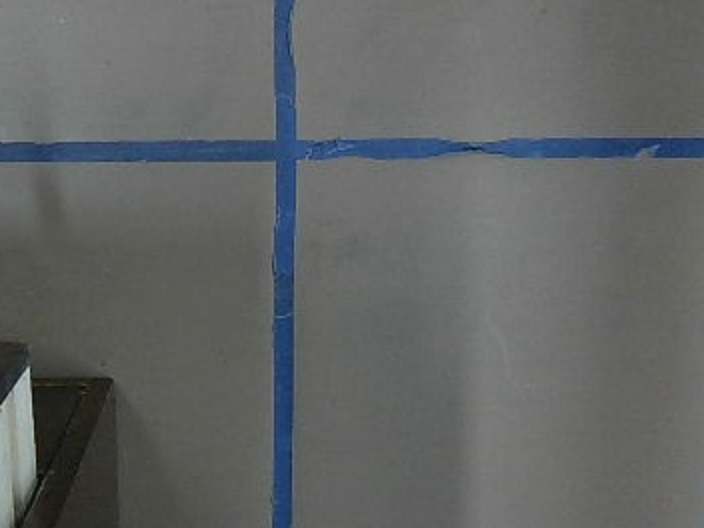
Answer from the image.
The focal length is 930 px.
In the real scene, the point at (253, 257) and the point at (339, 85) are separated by 9 cm, point to point.
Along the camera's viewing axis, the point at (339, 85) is 45 cm out.
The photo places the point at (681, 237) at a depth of 49 cm.
